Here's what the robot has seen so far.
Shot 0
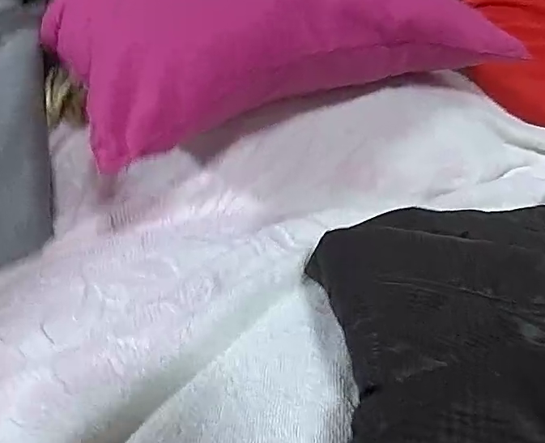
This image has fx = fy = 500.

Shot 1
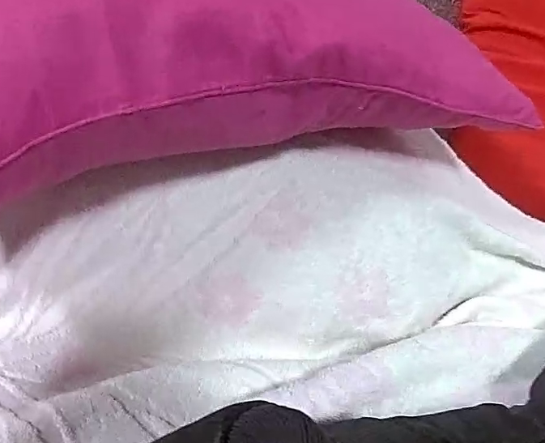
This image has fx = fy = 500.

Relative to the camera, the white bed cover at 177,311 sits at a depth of 26.1 cm.
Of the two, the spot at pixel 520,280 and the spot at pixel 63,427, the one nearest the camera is the spot at pixel 63,427.
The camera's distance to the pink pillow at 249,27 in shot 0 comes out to 33.3 cm.
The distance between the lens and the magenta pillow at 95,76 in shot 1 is 17.7 cm.
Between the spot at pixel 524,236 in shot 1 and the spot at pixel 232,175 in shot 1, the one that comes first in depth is the spot at pixel 232,175 in shot 1.
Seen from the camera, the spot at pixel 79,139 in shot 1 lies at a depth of 19.0 cm.
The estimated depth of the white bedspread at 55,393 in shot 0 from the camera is 24.3 cm.
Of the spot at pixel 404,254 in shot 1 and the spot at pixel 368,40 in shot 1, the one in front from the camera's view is the spot at pixel 368,40 in shot 1.
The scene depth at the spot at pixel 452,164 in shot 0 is 42.8 cm.
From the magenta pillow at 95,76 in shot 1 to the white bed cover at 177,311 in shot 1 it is 13.5 cm.
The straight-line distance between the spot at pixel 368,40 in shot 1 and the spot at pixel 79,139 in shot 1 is 13.2 cm.
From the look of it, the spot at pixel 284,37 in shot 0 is 34.1 cm from the camera.
